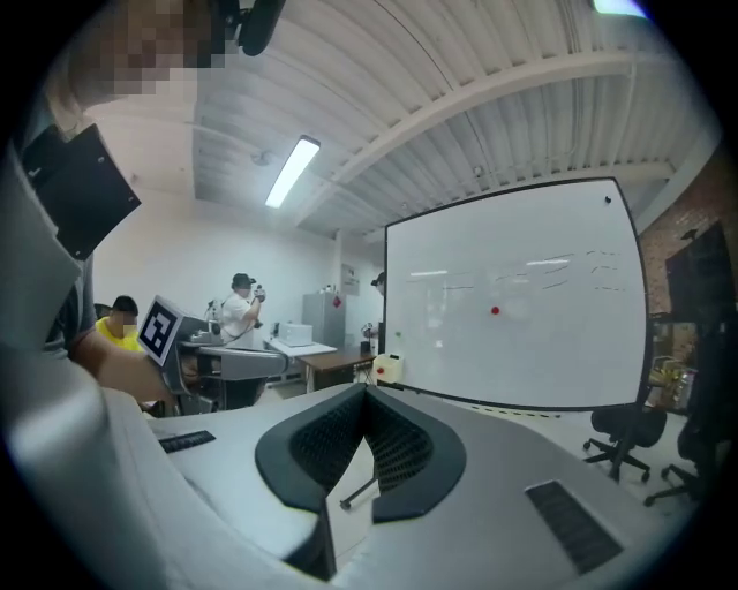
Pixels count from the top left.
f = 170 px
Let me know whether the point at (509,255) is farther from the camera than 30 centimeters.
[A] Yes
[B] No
A

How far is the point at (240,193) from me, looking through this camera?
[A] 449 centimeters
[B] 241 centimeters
B

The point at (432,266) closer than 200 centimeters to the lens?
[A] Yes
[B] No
A

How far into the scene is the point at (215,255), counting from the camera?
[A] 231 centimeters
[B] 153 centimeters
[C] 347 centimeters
A

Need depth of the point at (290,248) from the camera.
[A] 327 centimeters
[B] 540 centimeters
A

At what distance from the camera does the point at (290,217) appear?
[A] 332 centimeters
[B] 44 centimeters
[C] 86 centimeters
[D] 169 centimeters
A

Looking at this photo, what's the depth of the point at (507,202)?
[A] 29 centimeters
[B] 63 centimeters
B

